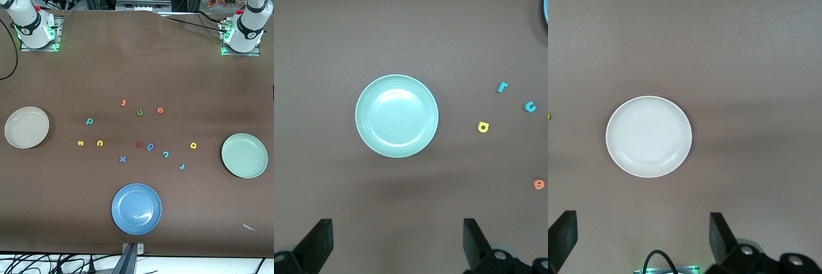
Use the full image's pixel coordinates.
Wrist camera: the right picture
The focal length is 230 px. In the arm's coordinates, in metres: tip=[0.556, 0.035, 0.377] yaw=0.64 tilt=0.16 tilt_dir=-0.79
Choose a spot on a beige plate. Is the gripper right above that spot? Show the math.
Beige plate: pixel (648, 137)
Spot straight below the gripper: (649, 116)
Gap right in the image ≈ -0.006 m
Gap up in the image ≈ -0.049 m
Image right, in the arm's axes = (cos(yaw), sin(yaw)) = (cos(0.64), sin(0.64)) = (0.802, 0.597)
Image up, in the arm's axes = (-sin(yaw), cos(yaw)) = (-0.597, 0.802)
Move = gap right × image right + gap up × image up = -0.006 × (0.802, 0.597) + (-0.049) × (-0.597, 0.802) = (0.024, -0.043) m
Target = tip + move = (0.556, 0.035) + (0.024, -0.043) = (0.580, -0.008) m
Length of the move = √(0.024² + (-0.043)²) = 0.049 m
Lined up (within 0.02 m)? 0.049 ≥ 0.02, so no
